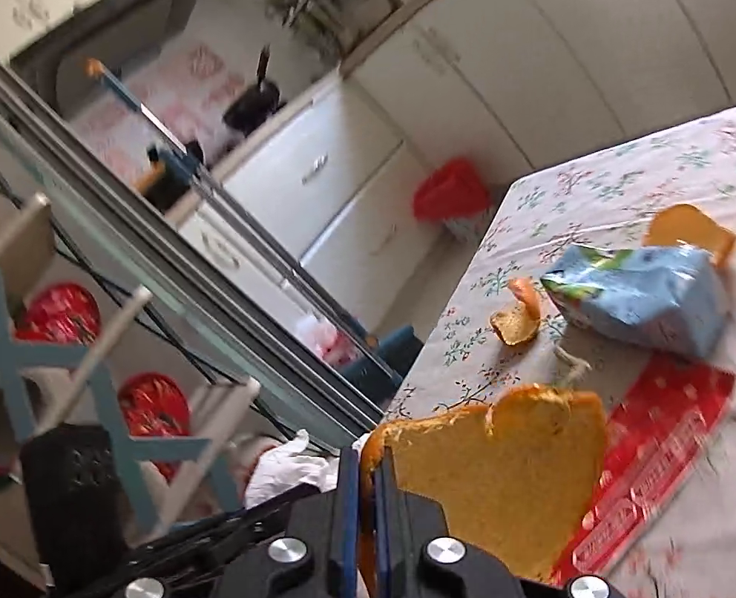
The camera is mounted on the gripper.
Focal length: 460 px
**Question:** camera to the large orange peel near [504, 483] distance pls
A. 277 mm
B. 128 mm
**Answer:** B

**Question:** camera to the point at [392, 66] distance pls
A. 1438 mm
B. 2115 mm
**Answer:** A

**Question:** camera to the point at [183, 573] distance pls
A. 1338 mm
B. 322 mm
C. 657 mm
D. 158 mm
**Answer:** D

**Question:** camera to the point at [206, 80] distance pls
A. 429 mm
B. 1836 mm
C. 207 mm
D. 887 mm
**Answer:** B

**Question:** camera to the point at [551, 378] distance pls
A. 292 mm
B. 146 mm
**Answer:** A

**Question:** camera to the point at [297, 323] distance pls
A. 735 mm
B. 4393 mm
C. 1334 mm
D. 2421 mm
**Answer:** C

